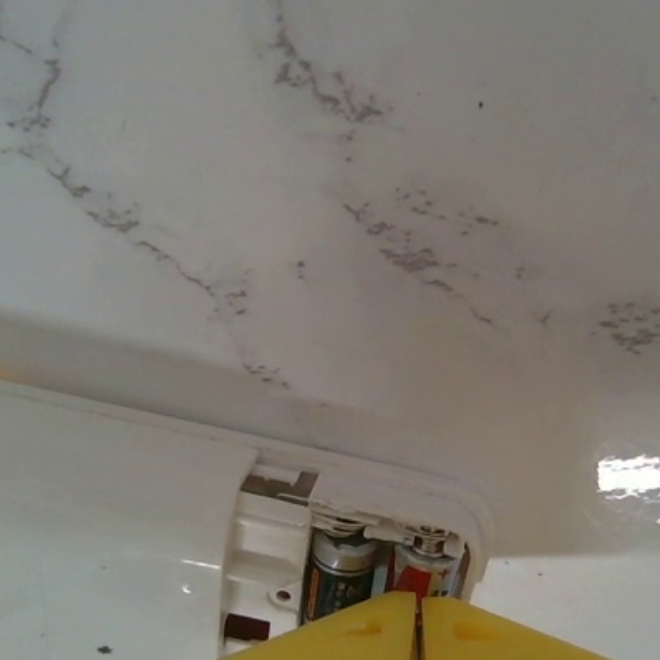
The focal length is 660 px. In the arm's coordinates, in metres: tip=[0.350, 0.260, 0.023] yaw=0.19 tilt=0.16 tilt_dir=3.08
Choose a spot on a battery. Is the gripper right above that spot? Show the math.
Battery: at (340, 567)
Going straight down, the gripper lands at: (432, 569)
Gap right in the picture ~ -0.011 m
Gap up in the picture ~ 0.009 m
Picture right, in the arm's axes = (cos(yaw), sin(yaw)) = (cos(0.19), sin(0.19)) = (0.982, 0.189)
Picture up, in the arm's axes = (-sin(yaw), cos(yaw)) = (-0.189, 0.982)
Move = gap right * picture right + gap up * picture up = -0.011 * (0.982, 0.189) + 0.009 * (-0.189, 0.982) = (-0.013, 0.007) m
Target = tip + move = (0.350, 0.260) + (-0.013, 0.007) = (0.337, 0.267) m
Length of the move = sqrt((-0.013)**2 + 0.007**2) = 0.015 m
Lined up (within 0.02 m)? 0.015 < 0.02, so yes
